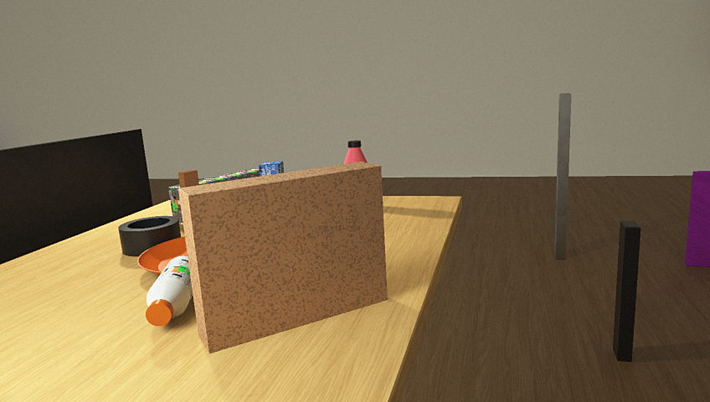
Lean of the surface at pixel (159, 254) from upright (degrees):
62
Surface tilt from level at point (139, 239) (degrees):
90
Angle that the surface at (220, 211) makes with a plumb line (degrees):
0
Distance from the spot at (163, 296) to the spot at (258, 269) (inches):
5.7
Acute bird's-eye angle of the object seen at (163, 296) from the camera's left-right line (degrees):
84
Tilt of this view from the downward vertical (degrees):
77
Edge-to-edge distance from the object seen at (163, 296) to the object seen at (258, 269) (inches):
1.5
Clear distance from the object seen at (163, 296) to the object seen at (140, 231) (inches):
7.8
